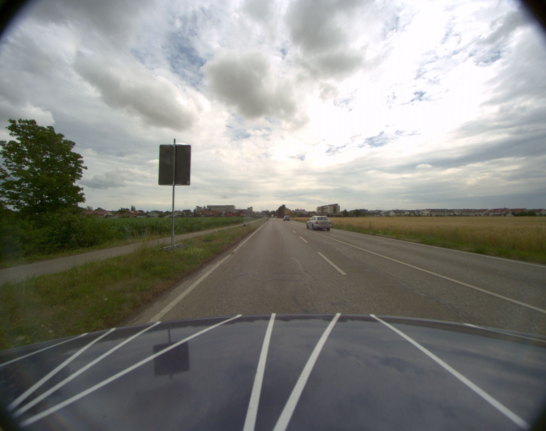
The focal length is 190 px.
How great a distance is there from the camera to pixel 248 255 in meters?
8.26

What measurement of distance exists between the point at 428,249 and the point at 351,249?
3.59 metres

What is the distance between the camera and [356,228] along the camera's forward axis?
1873cm

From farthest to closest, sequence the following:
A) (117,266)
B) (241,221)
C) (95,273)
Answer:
(241,221)
(117,266)
(95,273)

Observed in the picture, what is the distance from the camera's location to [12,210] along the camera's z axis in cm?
950

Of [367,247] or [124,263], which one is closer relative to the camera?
[124,263]

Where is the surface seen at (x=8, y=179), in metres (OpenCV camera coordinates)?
(-13.55, -1.97, 9.79)

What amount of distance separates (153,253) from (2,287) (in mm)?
3206

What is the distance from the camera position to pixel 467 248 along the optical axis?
27.7 feet

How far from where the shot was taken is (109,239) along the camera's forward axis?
1180 cm

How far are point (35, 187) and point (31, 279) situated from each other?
6284 mm

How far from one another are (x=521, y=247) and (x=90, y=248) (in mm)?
19517

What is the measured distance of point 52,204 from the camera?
448 inches

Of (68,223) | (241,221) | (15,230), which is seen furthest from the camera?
(241,221)

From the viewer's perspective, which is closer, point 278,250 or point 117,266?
point 117,266

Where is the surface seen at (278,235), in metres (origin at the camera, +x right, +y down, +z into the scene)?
(0.34, 1.48, 15.84)

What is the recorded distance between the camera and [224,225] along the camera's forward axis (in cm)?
3503

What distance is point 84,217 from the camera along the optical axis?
32.5 ft

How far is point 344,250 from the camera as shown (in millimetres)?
8690

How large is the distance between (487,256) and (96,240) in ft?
59.0

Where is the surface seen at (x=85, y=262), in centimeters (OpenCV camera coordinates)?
(-729, 171, 740)

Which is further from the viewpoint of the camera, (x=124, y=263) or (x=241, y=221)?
(x=241, y=221)

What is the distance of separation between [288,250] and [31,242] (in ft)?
34.7
